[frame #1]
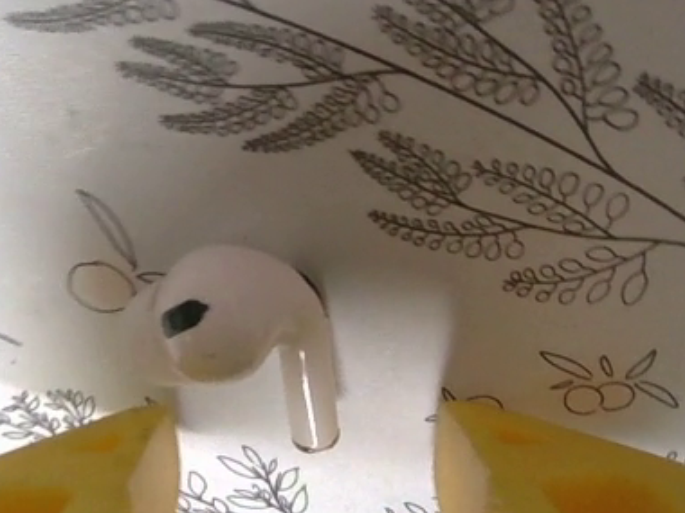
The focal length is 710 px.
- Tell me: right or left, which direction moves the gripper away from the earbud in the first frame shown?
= right
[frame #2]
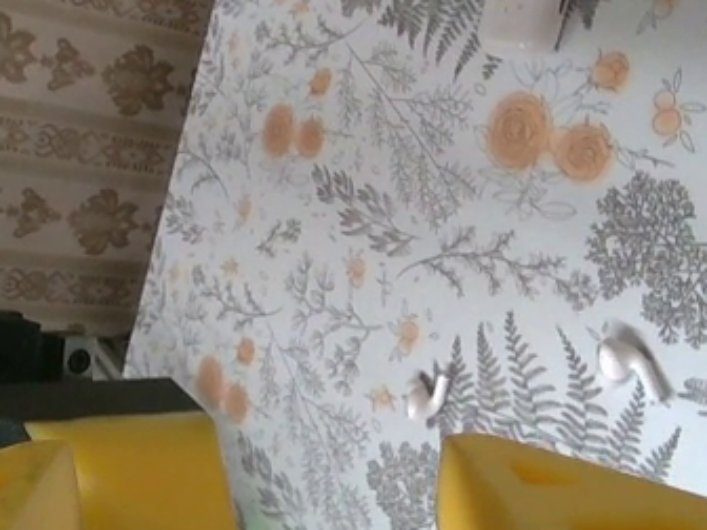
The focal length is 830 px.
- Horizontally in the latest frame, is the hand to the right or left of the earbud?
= left
